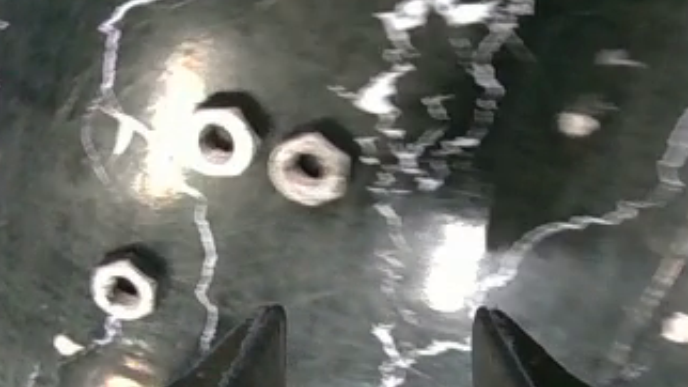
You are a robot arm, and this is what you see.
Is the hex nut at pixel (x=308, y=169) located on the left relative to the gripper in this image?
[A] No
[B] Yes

[B]

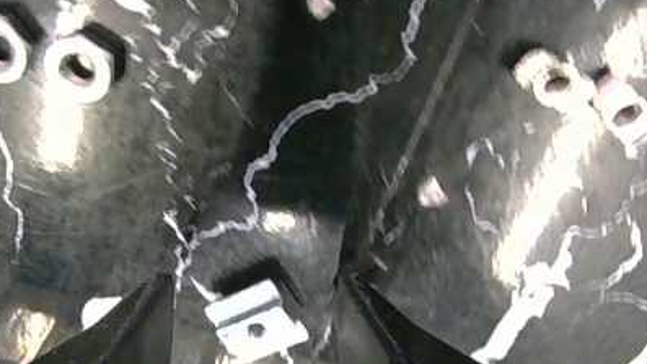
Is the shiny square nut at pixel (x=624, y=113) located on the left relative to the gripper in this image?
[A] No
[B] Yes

[A]

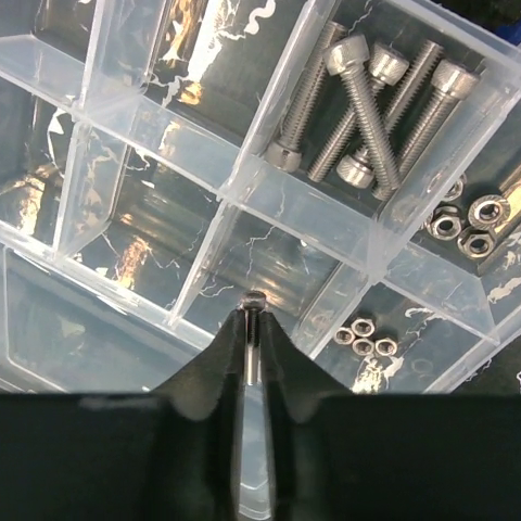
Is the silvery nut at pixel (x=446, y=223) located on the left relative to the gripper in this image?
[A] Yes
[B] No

[B]

